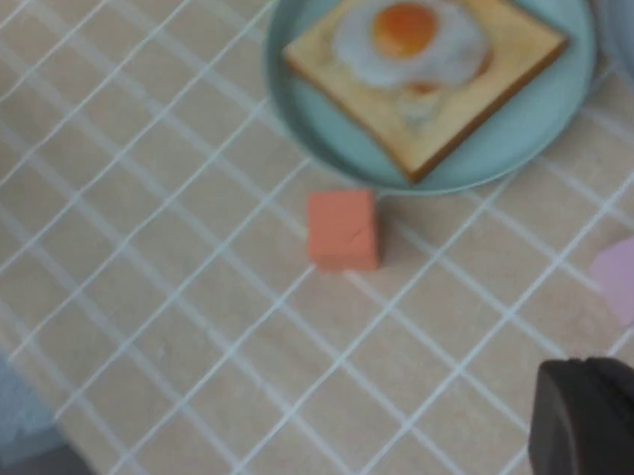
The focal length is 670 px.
**Which lies at the greater depth: point x=350, y=324 or point x=199, y=60?**
That's point x=199, y=60.

**Point x=350, y=324 is how far from point x=62, y=124? (in centimeters)**
My estimate is 23 centimeters.

**How far is point x=62, y=124 from me, looking through this camera? (in centimeters)**
I'd estimate 44 centimeters.

**Can you tell how far point x=589, y=82 is from the camera? (in centimeters)**
I'd say 39 centimeters.

